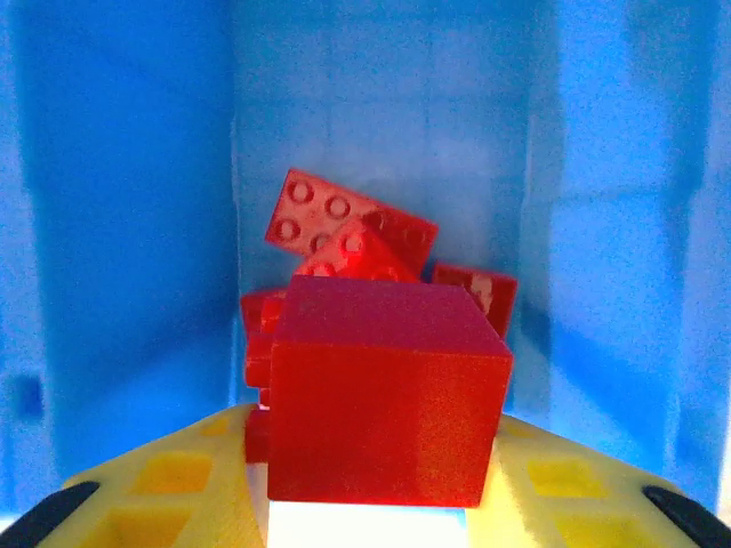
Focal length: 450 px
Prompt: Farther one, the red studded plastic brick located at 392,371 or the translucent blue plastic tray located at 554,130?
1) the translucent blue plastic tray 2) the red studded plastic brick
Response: 1)

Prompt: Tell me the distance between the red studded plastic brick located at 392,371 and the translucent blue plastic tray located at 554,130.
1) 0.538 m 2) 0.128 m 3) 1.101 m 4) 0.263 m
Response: 2)

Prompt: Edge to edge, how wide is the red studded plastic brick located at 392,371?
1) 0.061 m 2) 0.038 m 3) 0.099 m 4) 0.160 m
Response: 2)

